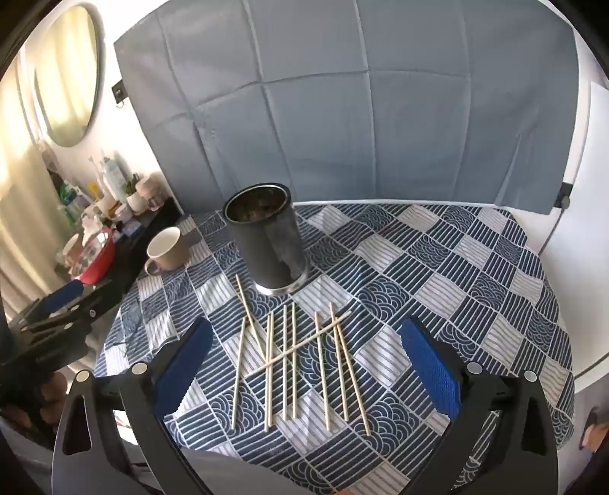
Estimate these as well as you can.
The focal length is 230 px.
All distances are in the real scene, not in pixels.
Kindly provide the distance between pixel (487, 316) and pixel (388, 141). Reply in plain English.
=> The straight-line distance between pixel (487, 316) and pixel (388, 141) is 0.389 meters.
Estimate the distance between the camera and pixel (196, 418). Reply in plain English.
=> Looking through the camera, pixel (196, 418) is about 0.270 meters away.
Pixel (254, 106) is how far from the camera? Reply in plain English.
=> The distance from the camera to pixel (254, 106) is 0.416 meters.
